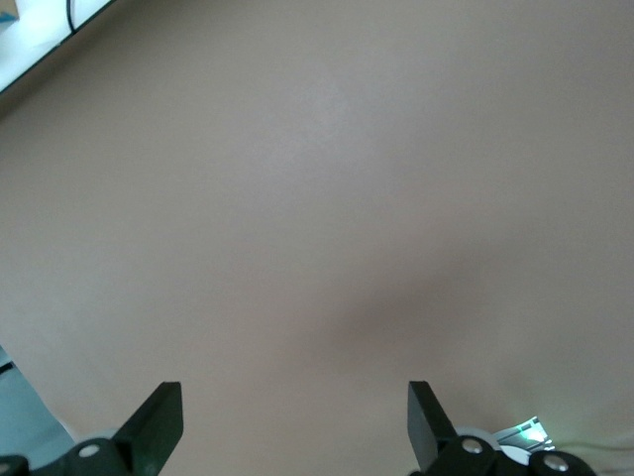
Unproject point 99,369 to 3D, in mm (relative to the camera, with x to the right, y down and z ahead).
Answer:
(-402, 231, 694)

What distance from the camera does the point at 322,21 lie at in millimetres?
553

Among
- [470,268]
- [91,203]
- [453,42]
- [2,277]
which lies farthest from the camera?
[2,277]

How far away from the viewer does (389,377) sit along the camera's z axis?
2.102 ft

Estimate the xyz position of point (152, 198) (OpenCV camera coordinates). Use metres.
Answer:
(-0.275, -0.071, 0.627)

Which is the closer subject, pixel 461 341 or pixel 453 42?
pixel 453 42

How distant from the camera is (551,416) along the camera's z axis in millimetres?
625

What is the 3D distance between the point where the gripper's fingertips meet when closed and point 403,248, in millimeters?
462

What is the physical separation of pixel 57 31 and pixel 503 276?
2.536 ft

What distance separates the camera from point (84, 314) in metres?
0.677

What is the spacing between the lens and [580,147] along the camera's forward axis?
0.549 metres

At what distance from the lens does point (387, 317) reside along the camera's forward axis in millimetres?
623

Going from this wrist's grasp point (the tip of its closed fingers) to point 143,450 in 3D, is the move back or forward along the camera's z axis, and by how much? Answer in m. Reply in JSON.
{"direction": "back", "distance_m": 0.047}

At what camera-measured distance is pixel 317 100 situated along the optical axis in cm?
57.4

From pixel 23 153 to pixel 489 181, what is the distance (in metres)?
0.752

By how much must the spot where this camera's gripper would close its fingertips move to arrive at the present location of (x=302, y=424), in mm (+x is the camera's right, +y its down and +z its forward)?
(-20, 259, 509)

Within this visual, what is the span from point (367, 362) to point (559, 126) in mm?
462

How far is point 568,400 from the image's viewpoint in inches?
24.30

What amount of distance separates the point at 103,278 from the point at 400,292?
50.6 cm

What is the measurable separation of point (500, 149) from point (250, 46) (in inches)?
15.79

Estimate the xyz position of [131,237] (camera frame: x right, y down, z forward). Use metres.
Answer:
(-0.317, -0.008, 0.642)

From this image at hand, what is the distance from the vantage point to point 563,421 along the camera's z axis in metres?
0.625

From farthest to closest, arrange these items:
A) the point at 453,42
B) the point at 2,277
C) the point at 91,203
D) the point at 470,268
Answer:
the point at 2,277, the point at 91,203, the point at 470,268, the point at 453,42

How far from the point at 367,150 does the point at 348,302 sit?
0.797 feet

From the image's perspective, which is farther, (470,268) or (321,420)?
(321,420)

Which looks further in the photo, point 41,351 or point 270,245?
point 41,351

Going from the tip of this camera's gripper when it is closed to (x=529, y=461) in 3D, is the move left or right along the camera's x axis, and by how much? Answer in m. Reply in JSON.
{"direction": "right", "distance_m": 0.065}
